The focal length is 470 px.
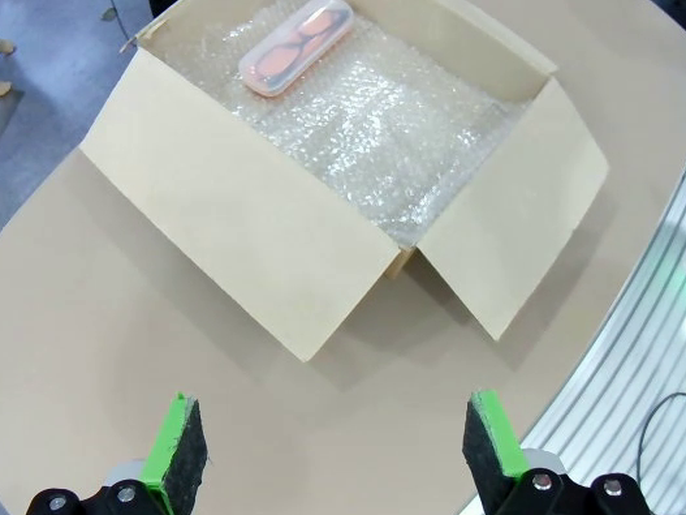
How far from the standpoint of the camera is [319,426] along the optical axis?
432 mm

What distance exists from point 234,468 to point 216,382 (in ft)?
0.287

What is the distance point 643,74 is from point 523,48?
0.290m

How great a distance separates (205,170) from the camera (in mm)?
411

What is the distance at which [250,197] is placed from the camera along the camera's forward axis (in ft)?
1.316

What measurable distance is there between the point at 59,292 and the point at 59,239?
64mm

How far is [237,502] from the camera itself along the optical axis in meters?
0.409

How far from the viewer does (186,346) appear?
449mm

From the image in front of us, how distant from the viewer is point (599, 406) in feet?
1.900

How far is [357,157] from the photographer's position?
19.56 inches

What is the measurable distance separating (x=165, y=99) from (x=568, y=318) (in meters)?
0.470

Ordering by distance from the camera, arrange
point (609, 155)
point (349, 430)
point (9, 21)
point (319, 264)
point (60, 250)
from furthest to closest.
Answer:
point (9, 21), point (609, 155), point (60, 250), point (349, 430), point (319, 264)

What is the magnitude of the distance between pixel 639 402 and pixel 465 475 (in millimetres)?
361

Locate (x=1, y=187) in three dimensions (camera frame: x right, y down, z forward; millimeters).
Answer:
(-1384, -304, 1557)

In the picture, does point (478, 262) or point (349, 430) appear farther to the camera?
point (349, 430)

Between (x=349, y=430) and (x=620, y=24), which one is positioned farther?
(x=620, y=24)

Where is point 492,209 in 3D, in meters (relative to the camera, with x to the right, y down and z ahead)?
(0.130, -0.042, 0.393)

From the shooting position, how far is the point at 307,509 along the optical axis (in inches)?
16.12

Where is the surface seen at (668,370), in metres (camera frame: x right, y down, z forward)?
(0.510, 0.169, 0.597)

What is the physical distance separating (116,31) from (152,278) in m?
1.834

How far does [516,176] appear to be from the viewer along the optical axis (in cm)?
40.3

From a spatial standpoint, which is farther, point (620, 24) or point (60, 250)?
point (620, 24)

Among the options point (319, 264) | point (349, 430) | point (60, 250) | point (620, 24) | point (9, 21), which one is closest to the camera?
point (319, 264)
